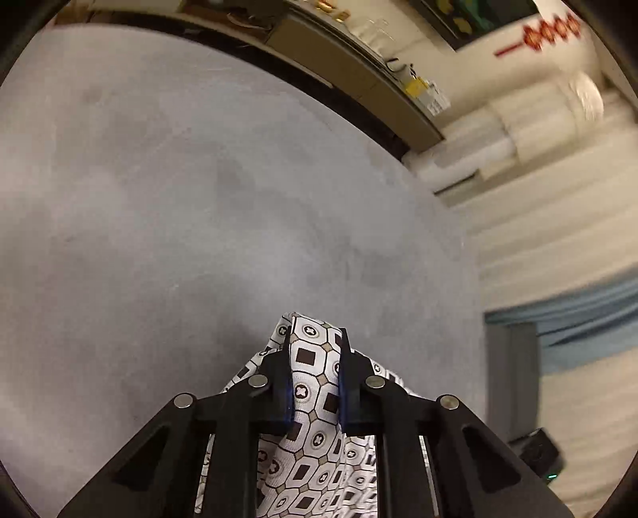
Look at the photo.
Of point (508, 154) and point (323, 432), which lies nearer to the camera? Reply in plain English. Point (323, 432) is closer to the camera.
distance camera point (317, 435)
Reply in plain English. Roughly 3.2 inches from the viewpoint.
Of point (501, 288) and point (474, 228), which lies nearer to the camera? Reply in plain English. Point (501, 288) is closer.
